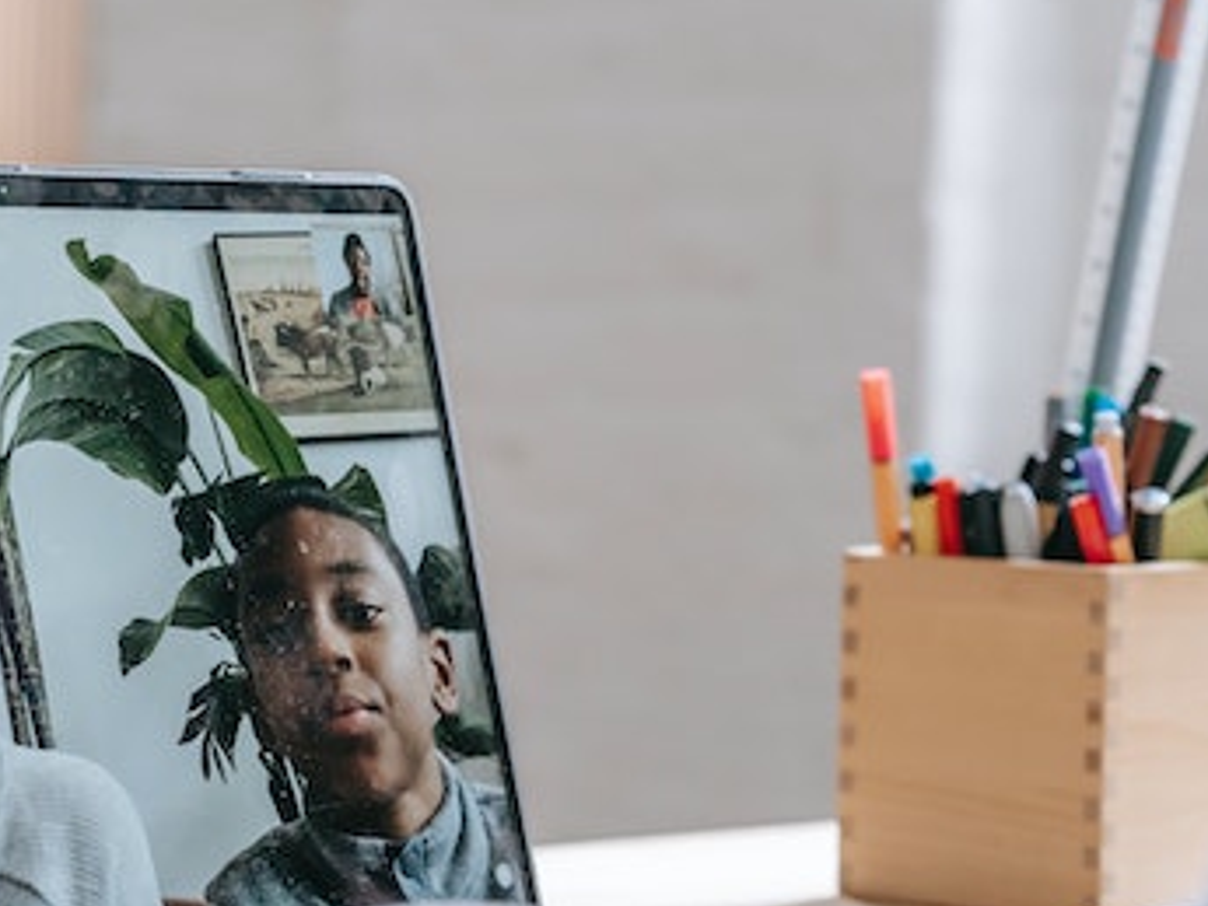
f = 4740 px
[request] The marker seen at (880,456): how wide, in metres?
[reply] 0.01 meters
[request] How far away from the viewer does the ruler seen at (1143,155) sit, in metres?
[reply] 1.91 meters
